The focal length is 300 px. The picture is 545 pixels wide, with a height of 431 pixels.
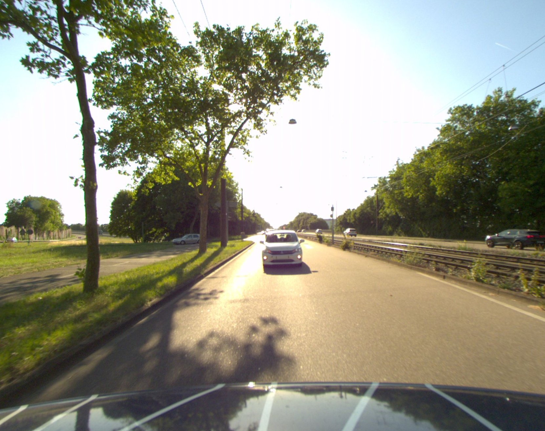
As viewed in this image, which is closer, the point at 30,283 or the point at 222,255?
the point at 30,283

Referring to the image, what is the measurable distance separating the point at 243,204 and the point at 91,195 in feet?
223

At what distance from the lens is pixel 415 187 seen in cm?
4774

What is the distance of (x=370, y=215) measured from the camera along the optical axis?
257ft

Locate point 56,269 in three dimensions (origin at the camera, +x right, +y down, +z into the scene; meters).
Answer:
(-9.35, 2.36, 12.91)

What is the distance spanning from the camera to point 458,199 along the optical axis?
40.9 meters

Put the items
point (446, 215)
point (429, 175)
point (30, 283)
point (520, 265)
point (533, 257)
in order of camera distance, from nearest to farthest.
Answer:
point (30, 283)
point (520, 265)
point (533, 257)
point (446, 215)
point (429, 175)

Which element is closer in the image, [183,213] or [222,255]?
[222,255]

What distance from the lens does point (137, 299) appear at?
6401mm

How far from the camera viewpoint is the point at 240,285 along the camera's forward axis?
8.93 m

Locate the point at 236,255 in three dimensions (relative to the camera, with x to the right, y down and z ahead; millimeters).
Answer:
(-2184, 2470, 18225)

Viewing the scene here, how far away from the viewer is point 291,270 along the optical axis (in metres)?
11.7

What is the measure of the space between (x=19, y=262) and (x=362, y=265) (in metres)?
17.5

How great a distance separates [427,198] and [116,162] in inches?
1766

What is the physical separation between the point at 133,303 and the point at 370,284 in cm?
609

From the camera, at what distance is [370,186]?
2488 inches

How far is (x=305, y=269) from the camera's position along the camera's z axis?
39.0 ft

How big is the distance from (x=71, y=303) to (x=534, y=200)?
3804 cm

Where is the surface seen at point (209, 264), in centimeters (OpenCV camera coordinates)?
(-271, 214, 1282)

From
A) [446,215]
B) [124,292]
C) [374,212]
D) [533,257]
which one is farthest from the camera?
[374,212]

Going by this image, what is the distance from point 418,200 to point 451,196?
1771 centimetres

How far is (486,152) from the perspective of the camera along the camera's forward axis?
36007 mm

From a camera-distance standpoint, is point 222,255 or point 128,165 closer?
point 222,255
